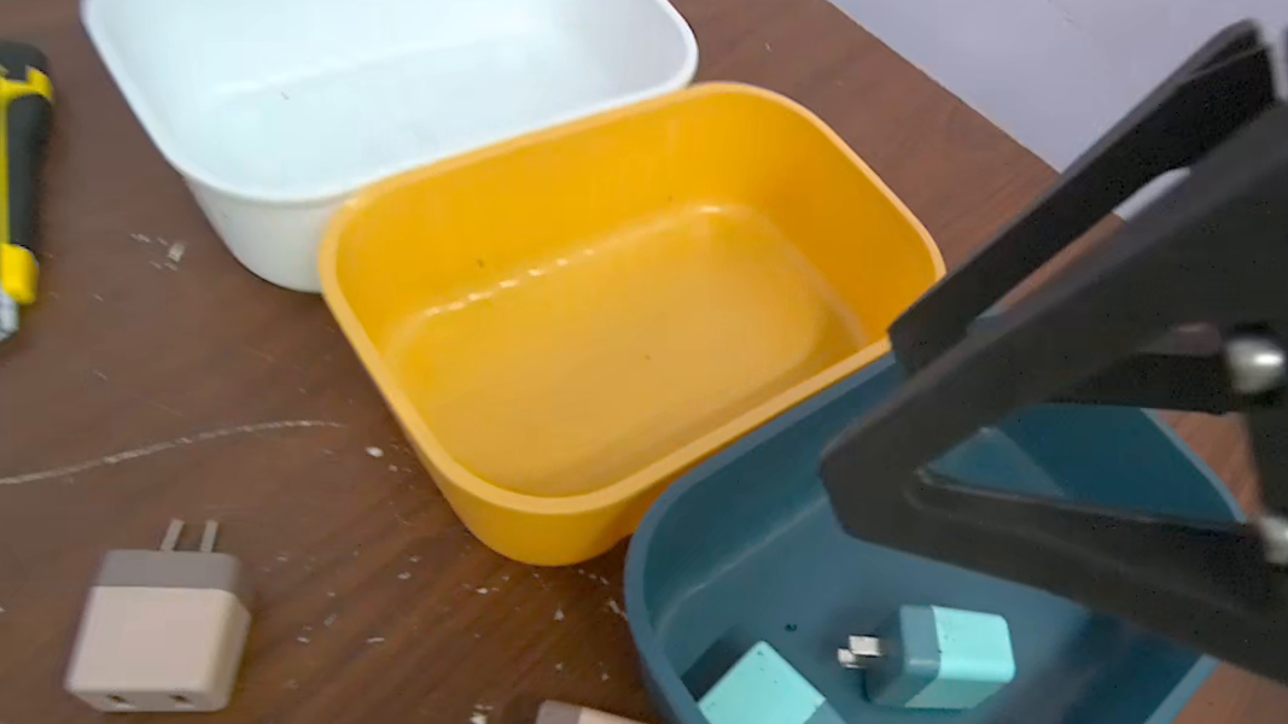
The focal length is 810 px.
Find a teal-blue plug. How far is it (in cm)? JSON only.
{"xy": [933, 661], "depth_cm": 28.9}
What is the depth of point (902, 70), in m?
0.556
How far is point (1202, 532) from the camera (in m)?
0.109
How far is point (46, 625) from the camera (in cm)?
27.6
